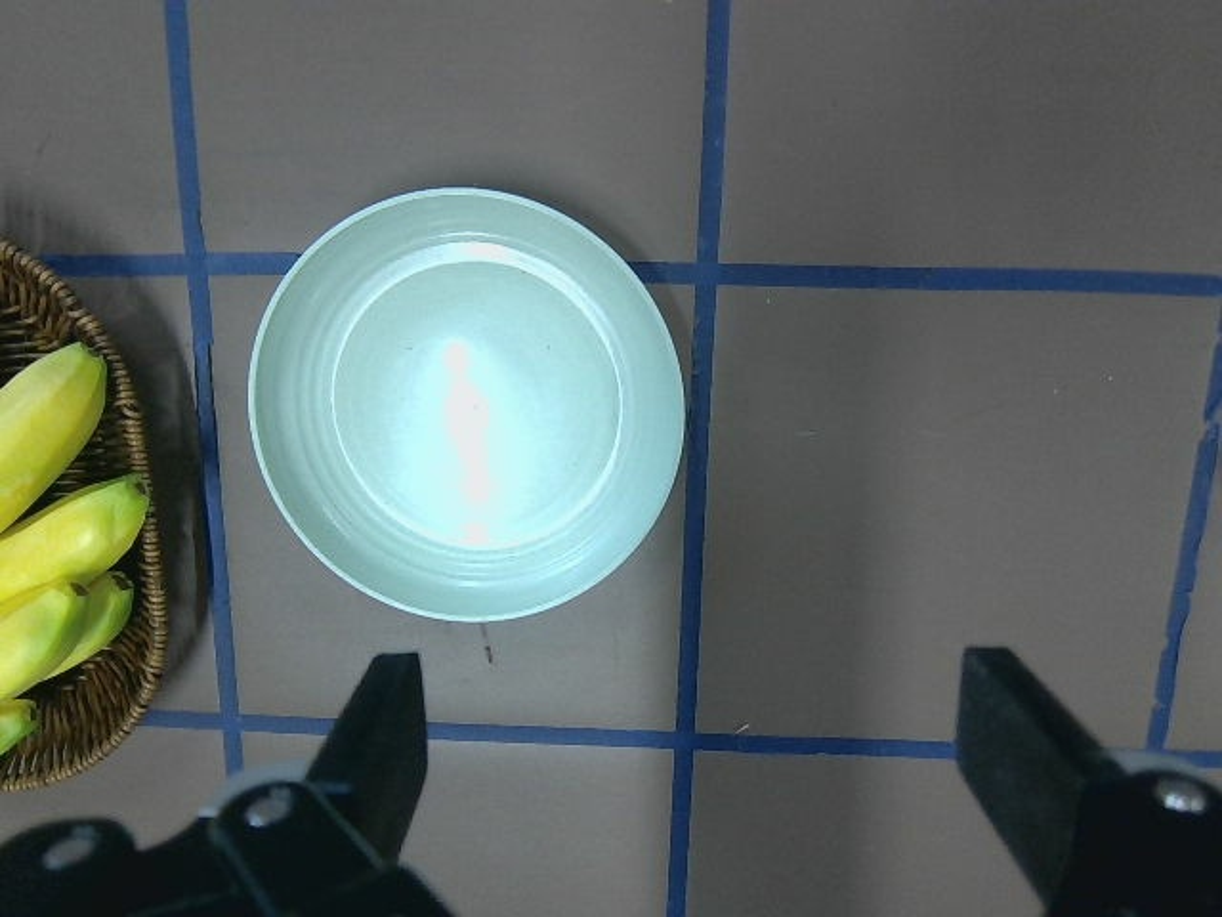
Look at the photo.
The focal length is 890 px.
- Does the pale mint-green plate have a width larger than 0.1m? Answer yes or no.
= Yes.
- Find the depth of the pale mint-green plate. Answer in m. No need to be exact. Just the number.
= 0.42
